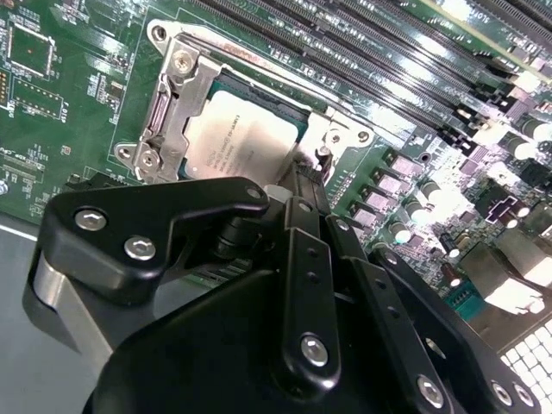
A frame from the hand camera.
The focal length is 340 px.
Work out which of the cpu cover at [185, 113] and the spot at pixel [399, 328] is closer to the camera.
the spot at pixel [399, 328]
What is the direct line distance between the cpu cover at [185, 113] and the spot at pixel [424, 36]?
9.9 cm
What distance separates the spot at pixel [551, 174] from the camera?
14.8 cm
Please compute the straight-line distance between the spot at pixel [551, 174] and the spot at pixel [399, 328].
12.1 cm
I need to know which is nearer the camera, the spot at pixel [424, 36] or the spot at pixel [383, 293].
the spot at pixel [383, 293]
what depth is the spot at pixel [246, 122] at
14.1 cm
